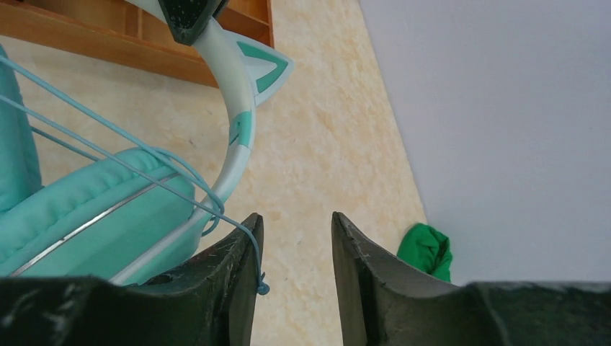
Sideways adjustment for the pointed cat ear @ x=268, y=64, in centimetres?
2.0 cm left

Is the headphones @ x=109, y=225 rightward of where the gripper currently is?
no

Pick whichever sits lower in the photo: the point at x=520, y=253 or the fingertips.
the point at x=520, y=253

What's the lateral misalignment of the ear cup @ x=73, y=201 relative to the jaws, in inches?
3.2 in left

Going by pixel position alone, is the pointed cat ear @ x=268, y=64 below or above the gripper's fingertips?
above

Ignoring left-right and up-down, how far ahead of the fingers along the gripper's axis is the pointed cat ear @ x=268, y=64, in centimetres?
approximately 10.8 cm

